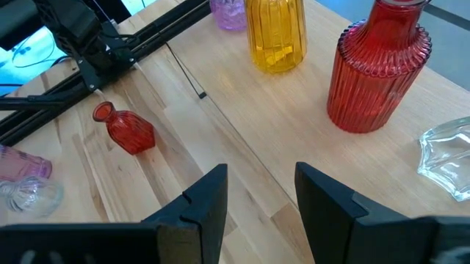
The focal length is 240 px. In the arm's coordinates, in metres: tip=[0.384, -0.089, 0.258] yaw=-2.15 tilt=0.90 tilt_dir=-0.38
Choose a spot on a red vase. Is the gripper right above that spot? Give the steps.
Red vase: at (378, 73)
Where the gripper would land: (294, 236)
Gap right in the picture: about 0.077 m
Gap up in the picture: about 0.076 m
Picture right, in the arm's axes = (cos(yaw), sin(yaw)) = (cos(-2.15), sin(-2.15)) = (-0.547, -0.837)
Picture up, in the arm's axes = (-sin(yaw), cos(yaw)) = (0.837, -0.547)
Move = gap right * picture right + gap up * picture up = 0.077 * (-0.547, -0.837) + 0.076 * (0.837, -0.547) = (0.021, -0.106) m
Target = tip + move = (0.384, -0.089) + (0.021, -0.106) = (0.405, -0.195) m
Distance to move = sqrt(0.021^2 + (-0.106)^2) = 0.108 m
Lined up (within 0.02 m)? 0.108 >= 0.02, so no
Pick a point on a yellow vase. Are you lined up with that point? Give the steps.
Yellow vase: at (275, 33)
Where the gripper would land: (294, 236)
Gap right in the picture: about 0.011 m (as if seen from straight overhead; perspective puts the point's pixel left of the landing spot)
Gap up in the picture: about 0.160 m
Picture right, in the arm's axes = (cos(yaw), sin(yaw)) = (cos(-2.15), sin(-2.15)) = (-0.547, -0.837)
Picture up, in the arm's axes = (-sin(yaw), cos(yaw)) = (0.837, -0.547)
Move = gap right * picture right + gap up * picture up = 0.011 * (-0.547, -0.837) + 0.160 * (0.837, -0.547) = (0.128, -0.097) m
Target = tip + move = (0.384, -0.089) + (0.128, -0.097) = (0.512, -0.186) m
Distance to move = sqrt(0.128^2 + (-0.097)^2) = 0.161 m
Lined up (within 0.02 m)? 0.161 >= 0.02, so no
